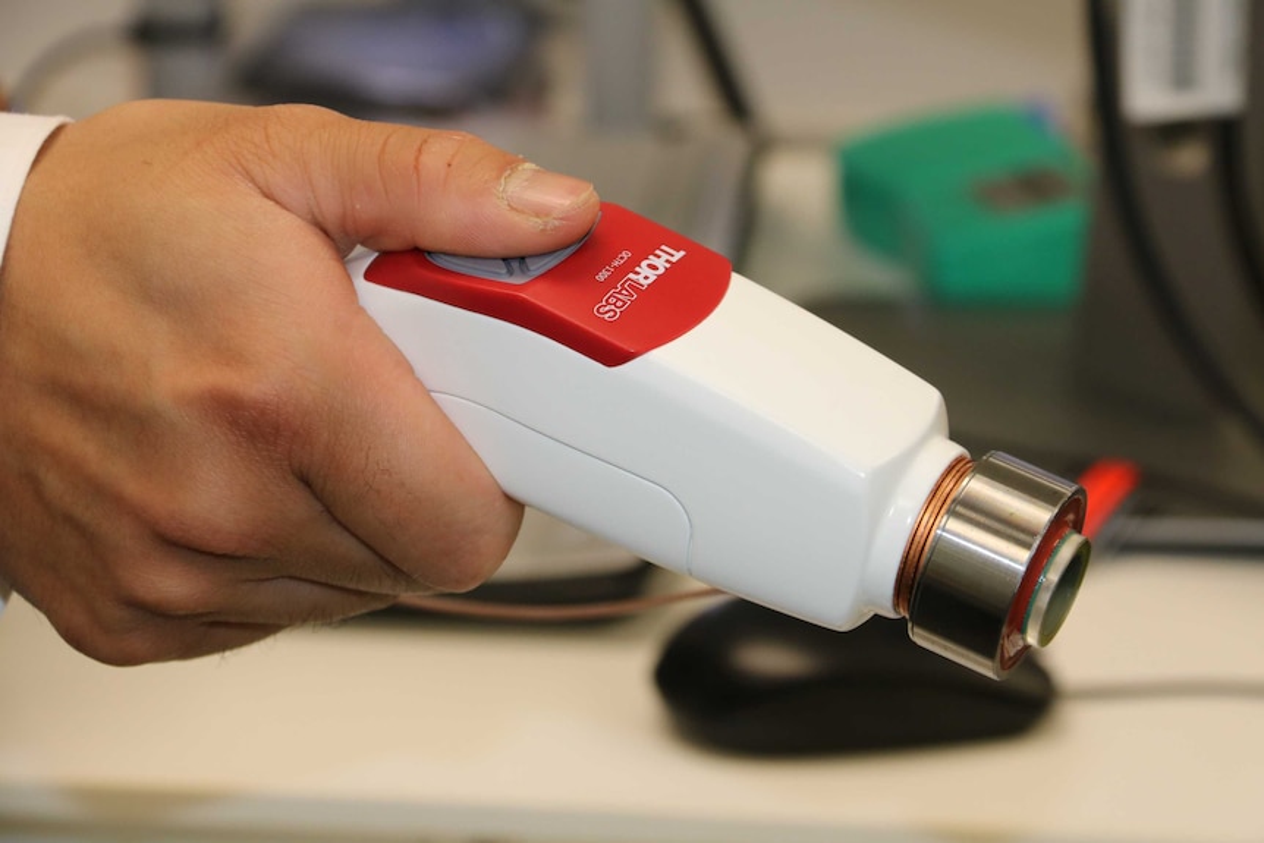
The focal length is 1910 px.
**The copper colored ring at column 928, row 529 — real length (inches)? Round it.**
1 in.

**How far should the jaws open to grab the green plastic object at column 974, row 204?
(A) 3 in (B) 7 in**
A

**4 in wide hole, the handheld device at column 735, row 439 pass or not
(A) No (B) Yes**
B

